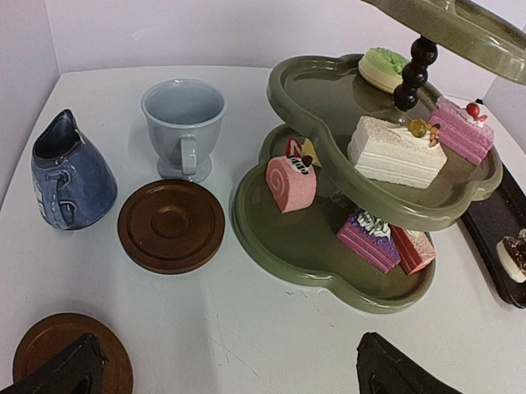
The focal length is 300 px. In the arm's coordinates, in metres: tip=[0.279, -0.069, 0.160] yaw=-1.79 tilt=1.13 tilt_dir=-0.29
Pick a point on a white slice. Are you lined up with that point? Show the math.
White slice: pixel (397, 151)
Where the gripper would land if it went straight down: (206, 384)
Offset right in the image ≈ 0.109 m
Offset up in the image ≈ 0.118 m
Image right, in the arm's axes = (cos(yaw), sin(yaw)) = (cos(-1.79), sin(-1.79)) = (-0.217, -0.976)
Image up, in the arm's axes = (-sin(yaw), cos(yaw)) = (0.976, -0.217)
Move = offset right * image right + offset up * image up = 0.109 * (-0.217, -0.976) + 0.118 * (0.976, -0.217) = (0.092, -0.132) m
Goal = tip + move = (0.279, -0.069) + (0.092, -0.132) = (0.371, -0.201) m
Distance to move = sqrt(0.092^2 + (-0.132)^2) = 0.161 m
Lined up (within 0.02 m)? 0.161 >= 0.02, so no
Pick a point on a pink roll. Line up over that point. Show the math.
Pink roll: pixel (291, 180)
Where the gripper would land if it went straight down: (206, 384)
Offset right in the image ≈ 0.075 m
Offset up in the image ≈ 0.188 m
Image right, in the arm's axes = (cos(yaw), sin(yaw)) = (cos(-1.79), sin(-1.79)) = (-0.217, -0.976)
Image up, in the arm's axes = (-sin(yaw), cos(yaw)) = (0.976, -0.217)
Move = offset right * image right + offset up * image up = 0.075 * (-0.217, -0.976) + 0.188 * (0.976, -0.217) = (0.167, -0.114) m
Goal = tip + move = (0.279, -0.069) + (0.167, -0.114) = (0.446, -0.183) m
Distance to move = sqrt(0.167^2 + (-0.114)^2) = 0.202 m
Already lined up (within 0.02 m)? 0.202 >= 0.02, so no
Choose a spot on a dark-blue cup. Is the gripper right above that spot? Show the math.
Dark-blue cup: pixel (68, 173)
Where the gripper would land if it went straight down: (206, 384)
Offset right in the image ≈ -0.138 m
Offset up in the image ≈ 0.156 m
Image right, in the arm's axes = (cos(yaw), sin(yaw)) = (cos(-1.79), sin(-1.79)) = (-0.217, -0.976)
Image up, in the arm's axes = (-sin(yaw), cos(yaw)) = (0.976, -0.217)
Move = offset right * image right + offset up * image up = -0.138 * (-0.217, -0.976) + 0.156 * (0.976, -0.217) = (0.182, 0.101) m
Goal = tip + move = (0.279, -0.069) + (0.182, 0.101) = (0.461, 0.032) m
Distance to move = sqrt(0.182^2 + 0.101^2) = 0.208 m
Lined up (within 0.02 m)? 0.208 >= 0.02, so no
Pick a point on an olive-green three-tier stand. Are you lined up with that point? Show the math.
Olive-green three-tier stand: pixel (339, 257)
Where the gripper would land if it went straight down: (206, 384)
Offset right in the image ≈ 0.133 m
Offset up in the image ≈ 0.124 m
Image right, in the arm's axes = (cos(yaw), sin(yaw)) = (cos(-1.79), sin(-1.79)) = (-0.217, -0.976)
Image up, in the arm's axes = (-sin(yaw), cos(yaw)) = (0.976, -0.217)
Move = offset right * image right + offset up * image up = 0.133 * (-0.217, -0.976) + 0.124 * (0.976, -0.217) = (0.092, -0.157) m
Goal = tip + move = (0.279, -0.069) + (0.092, -0.157) = (0.371, -0.226) m
Distance to move = sqrt(0.092^2 + (-0.157)^2) = 0.182 m
Lined up (within 0.02 m)? 0.182 >= 0.02, so no
